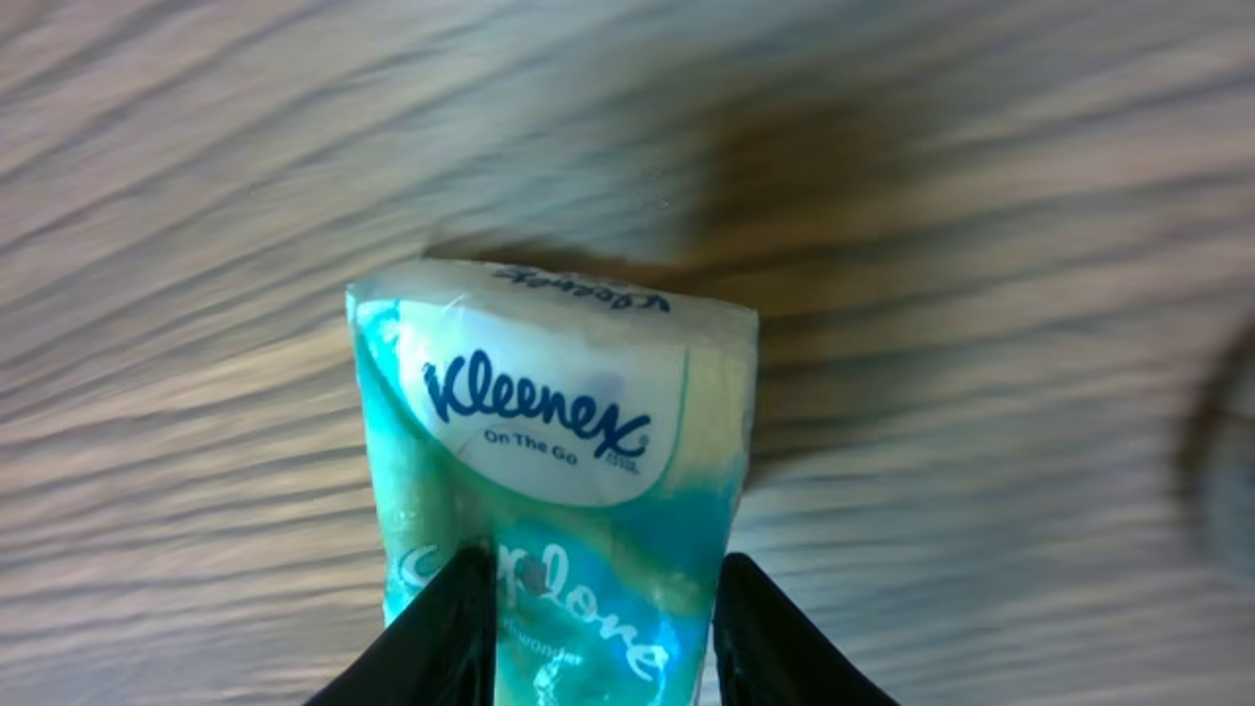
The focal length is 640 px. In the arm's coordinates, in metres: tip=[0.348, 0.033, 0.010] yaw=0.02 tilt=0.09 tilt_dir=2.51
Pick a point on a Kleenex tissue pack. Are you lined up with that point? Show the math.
Kleenex tissue pack: pixel (555, 383)
Where the gripper would land: (620, 583)
Gap right in the image ≈ -0.008 m
Gap up in the image ≈ 0.034 m
Image right, in the arm's axes = (cos(yaw), sin(yaw)) = (cos(0.02), sin(0.02)) = (1.000, 0.020)
Image up, in the arm's axes = (-sin(yaw), cos(yaw)) = (-0.020, 1.000)
Move = gap right × image right + gap up × image up = -0.008 × (1.000, 0.020) + 0.034 × (-0.020, 1.000) = (-0.009, 0.034) m
Goal = tip + move = (0.348, 0.033) + (-0.009, 0.034) = (0.339, 0.067) m
Length of the move = √((-0.009)² + 0.034²) = 0.035 m
Lined up (within 0.02 m)? 0.035 ≥ 0.02, so no
